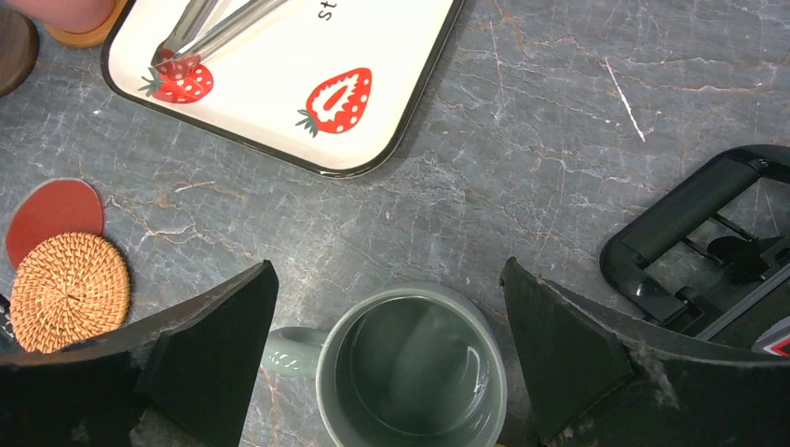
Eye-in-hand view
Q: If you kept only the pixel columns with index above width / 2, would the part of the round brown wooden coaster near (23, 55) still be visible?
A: no
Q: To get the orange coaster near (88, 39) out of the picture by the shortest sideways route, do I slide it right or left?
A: left
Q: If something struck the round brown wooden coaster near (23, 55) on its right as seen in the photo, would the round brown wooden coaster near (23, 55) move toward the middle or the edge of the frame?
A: the edge
